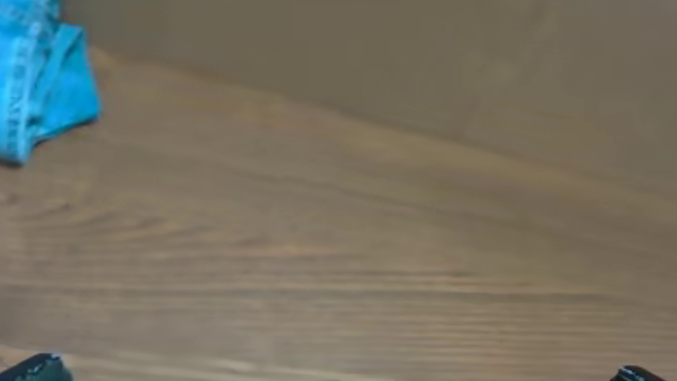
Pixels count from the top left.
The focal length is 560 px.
Looking at this photo, what's the depth of pixel (326, 137)? (Unit: millimetres) Spell it out.
Answer: six hundred millimetres
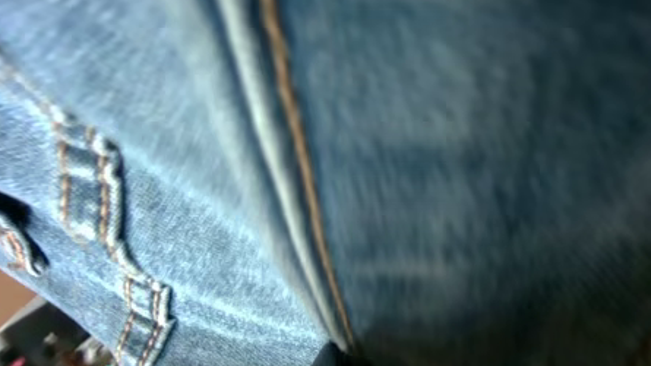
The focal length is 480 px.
Looking at this photo, what's the depth of pixel (46, 214)? (Unit: millimetres) Spell it out.
Answer: one hundred twenty-five millimetres
